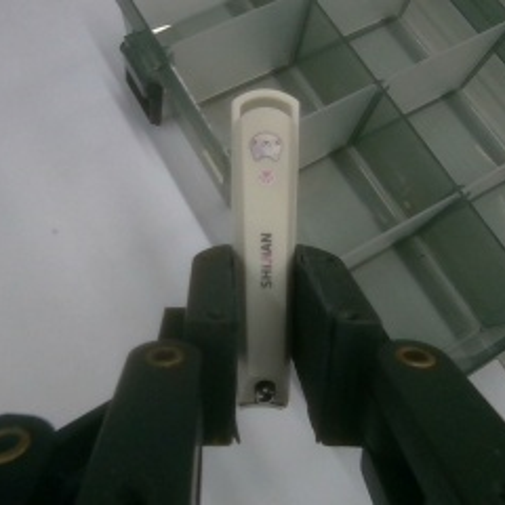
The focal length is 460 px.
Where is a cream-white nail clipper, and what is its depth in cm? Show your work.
Pixel: (264, 224)
Edge pixels: (266, 89), (266, 405)
Size in pixels = 405 − 89 = 316 px
Actual size ≈ 6.2 cm
Depth = focal length × actual size / size in pixels = 460 × 6.2 / 316 = 9.0 cm
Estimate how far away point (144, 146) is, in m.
0.20
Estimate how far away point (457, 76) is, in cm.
19.6
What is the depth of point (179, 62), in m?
0.17
